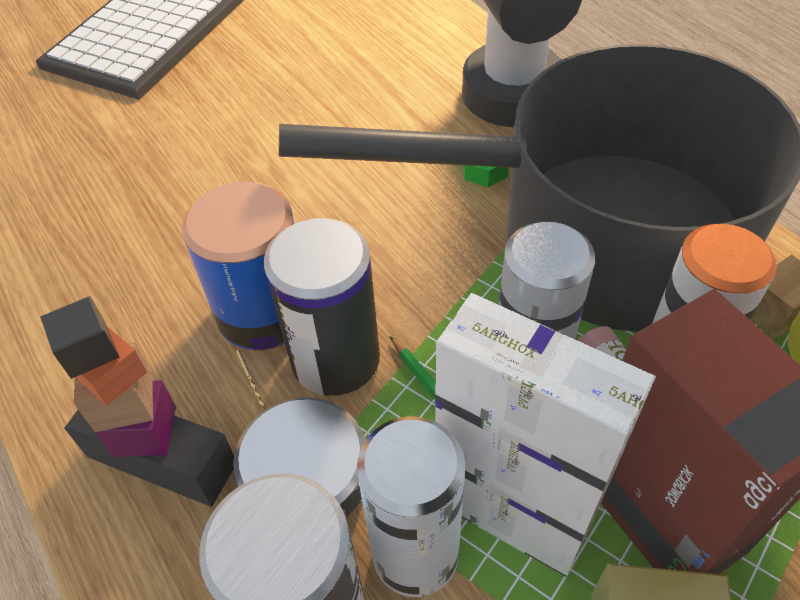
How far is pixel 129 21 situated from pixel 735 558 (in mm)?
764

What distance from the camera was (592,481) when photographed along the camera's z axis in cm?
36.4

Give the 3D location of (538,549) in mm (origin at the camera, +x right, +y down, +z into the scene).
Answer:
(83, 150, 459)

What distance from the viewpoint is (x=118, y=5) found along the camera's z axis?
2.767 feet

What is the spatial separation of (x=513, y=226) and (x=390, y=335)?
130 mm

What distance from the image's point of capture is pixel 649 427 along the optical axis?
39.8 cm

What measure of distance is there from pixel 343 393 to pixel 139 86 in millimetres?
415

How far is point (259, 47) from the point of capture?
2.674 feet

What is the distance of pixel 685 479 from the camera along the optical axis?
389 millimetres

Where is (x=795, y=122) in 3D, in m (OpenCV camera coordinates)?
(0.280, -0.126, 0.540)

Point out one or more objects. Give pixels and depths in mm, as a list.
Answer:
- box [708,439]: 355 mm
- can [412,503]: 358 mm

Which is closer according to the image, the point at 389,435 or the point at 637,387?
the point at 637,387

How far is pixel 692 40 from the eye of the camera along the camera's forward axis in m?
2.142

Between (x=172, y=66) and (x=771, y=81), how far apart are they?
1.760 m

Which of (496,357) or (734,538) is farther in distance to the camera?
(734,538)

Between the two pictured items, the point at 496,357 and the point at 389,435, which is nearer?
the point at 496,357

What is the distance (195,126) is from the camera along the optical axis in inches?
29.09

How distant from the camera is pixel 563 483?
0.381 meters
